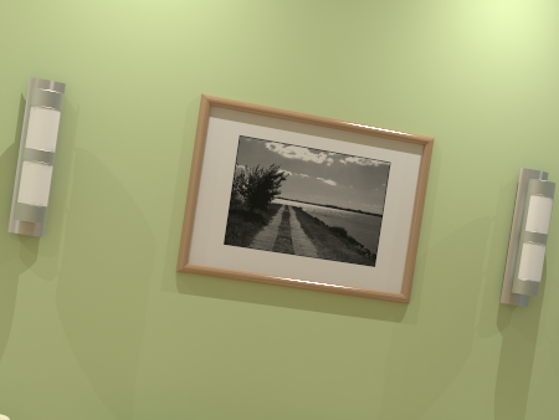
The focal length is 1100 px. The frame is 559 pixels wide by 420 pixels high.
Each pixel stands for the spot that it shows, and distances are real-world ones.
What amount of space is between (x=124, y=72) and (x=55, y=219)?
619 millimetres

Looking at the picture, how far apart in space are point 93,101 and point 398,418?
1.80m

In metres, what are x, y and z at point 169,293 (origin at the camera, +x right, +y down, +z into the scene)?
(-0.43, 0.33, 4.29)

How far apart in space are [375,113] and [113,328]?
138cm

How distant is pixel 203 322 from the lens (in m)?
4.33

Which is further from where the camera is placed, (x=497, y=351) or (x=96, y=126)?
(x=497, y=351)

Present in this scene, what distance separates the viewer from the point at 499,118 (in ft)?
15.5

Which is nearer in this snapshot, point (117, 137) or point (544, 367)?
point (117, 137)

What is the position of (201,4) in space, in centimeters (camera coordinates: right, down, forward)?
(-30, -79, 433)

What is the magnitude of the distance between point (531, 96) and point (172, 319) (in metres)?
1.81

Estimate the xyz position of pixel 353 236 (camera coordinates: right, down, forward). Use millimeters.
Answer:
(302, 111, 4516)

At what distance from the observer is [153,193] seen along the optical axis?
427 cm

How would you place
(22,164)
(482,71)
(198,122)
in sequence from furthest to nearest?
(482,71)
(198,122)
(22,164)

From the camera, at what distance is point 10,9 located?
411 cm

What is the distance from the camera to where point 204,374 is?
170 inches

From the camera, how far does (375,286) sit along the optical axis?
14.9 ft

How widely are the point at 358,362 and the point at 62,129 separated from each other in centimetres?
152

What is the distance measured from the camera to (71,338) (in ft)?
13.7

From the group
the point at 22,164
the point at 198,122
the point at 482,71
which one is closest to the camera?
the point at 22,164

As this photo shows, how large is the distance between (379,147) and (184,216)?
867mm

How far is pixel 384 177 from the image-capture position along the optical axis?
14.9ft

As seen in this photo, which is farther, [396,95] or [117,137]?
[396,95]

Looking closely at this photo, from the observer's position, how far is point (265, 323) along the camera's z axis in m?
4.41
